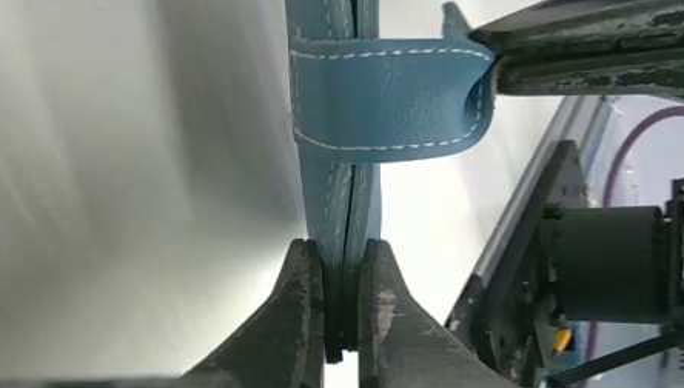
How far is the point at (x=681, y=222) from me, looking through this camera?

32.2 centimetres

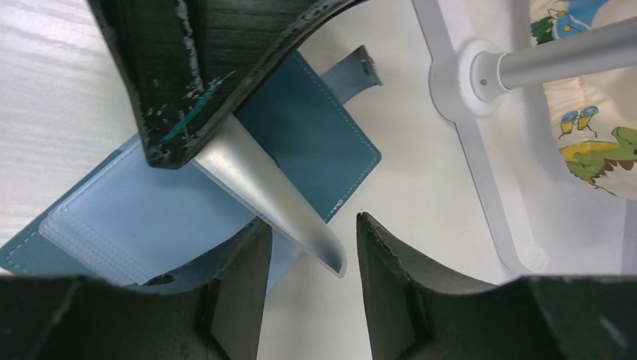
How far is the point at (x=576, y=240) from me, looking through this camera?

37.8 centimetres

